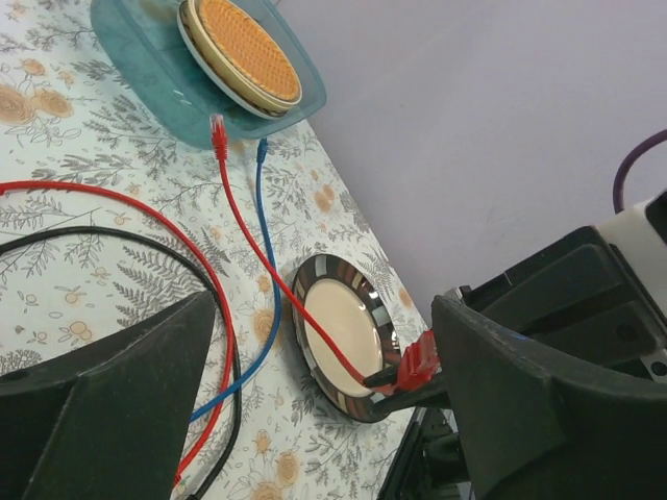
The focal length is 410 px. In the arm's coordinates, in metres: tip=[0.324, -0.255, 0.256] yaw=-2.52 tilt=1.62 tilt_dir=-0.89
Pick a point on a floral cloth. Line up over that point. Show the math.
Floral cloth: at (75, 125)
Spot straight below the gripper: (59, 446)
Offset right in the picture ~ -0.108 m (measured parallel to the ground, though from here the point appears right of the landing spot)
Offset up in the picture ~ 0.257 m
Picture right, in the arm's axes = (cos(yaw), sin(yaw)) = (cos(-2.52), sin(-2.52)) = (-0.813, -0.582)
Picture up, in the arm's axes = (-sin(yaw), cos(yaw)) = (0.582, -0.813)
Move = offset right * picture right + offset up * picture up = -0.108 * (-0.813, -0.582) + 0.257 * (0.582, -0.813) = (0.237, -0.146) m
Goal = tip + move = (0.324, -0.255) + (0.237, -0.146) = (0.561, -0.401) m
Distance to move = sqrt(0.237**2 + (-0.146)**2) = 0.278 m
Lined up to begin with (within 0.02 m)? 0.278 >= 0.02, so no
